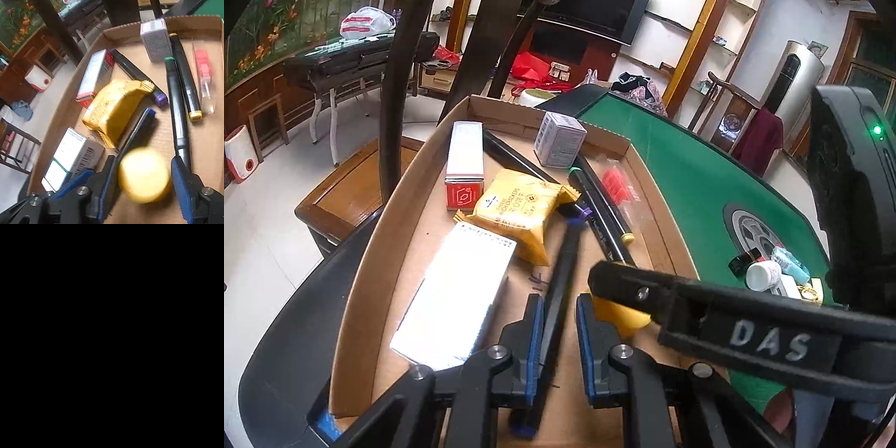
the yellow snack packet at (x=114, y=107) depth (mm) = 159
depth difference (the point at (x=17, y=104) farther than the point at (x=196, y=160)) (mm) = 2081
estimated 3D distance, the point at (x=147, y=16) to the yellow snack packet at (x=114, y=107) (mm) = 2417
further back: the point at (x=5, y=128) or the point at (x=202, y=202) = point at (x=5, y=128)
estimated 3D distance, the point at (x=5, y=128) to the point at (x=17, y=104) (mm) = 906
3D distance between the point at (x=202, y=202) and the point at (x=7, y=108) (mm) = 2778
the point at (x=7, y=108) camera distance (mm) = 2215
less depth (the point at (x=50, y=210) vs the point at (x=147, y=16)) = point at (x=50, y=210)
